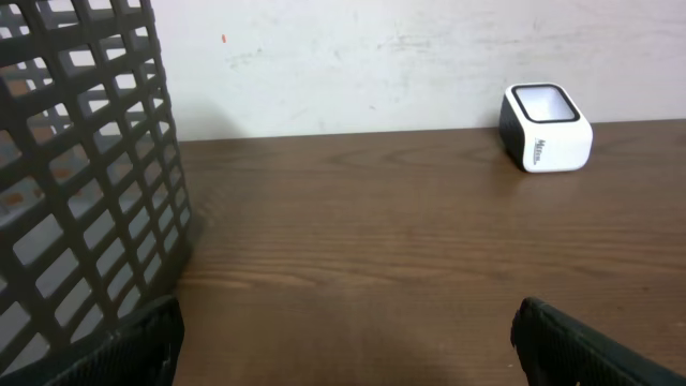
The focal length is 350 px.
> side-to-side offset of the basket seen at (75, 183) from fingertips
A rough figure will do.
14 cm left.
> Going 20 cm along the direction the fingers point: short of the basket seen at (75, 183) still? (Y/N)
N.
